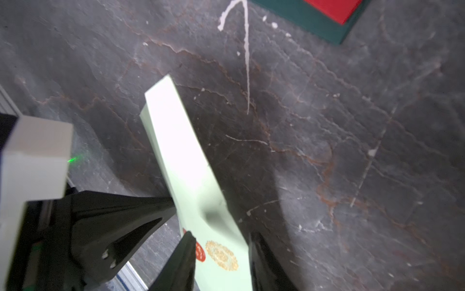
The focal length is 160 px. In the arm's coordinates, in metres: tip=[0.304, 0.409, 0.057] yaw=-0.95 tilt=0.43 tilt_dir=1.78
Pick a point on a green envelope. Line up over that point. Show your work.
Green envelope: pixel (298, 11)
Going straight down, the gripper lands at: (245, 198)
Gap right in the image ≈ 0.025 m
Gap up in the image ≈ 0.115 m
Image right, in the arm's axes = (cos(yaw), sin(yaw)) = (cos(-0.95), sin(-0.95)) = (0.582, -0.813)
Image up, in the arm's axes = (-sin(yaw), cos(yaw)) = (0.813, 0.582)
Move = gap right × image right + gap up × image up = 0.025 × (0.582, -0.813) + 0.115 × (0.813, 0.582) = (0.108, 0.047) m
Goal = tip + move = (0.304, 0.409) + (0.108, 0.047) = (0.412, 0.456) m
Distance to move = √(0.108² + 0.047²) = 0.118 m
Lined up already (within 0.02 m)? 0.118 ≥ 0.02, so no
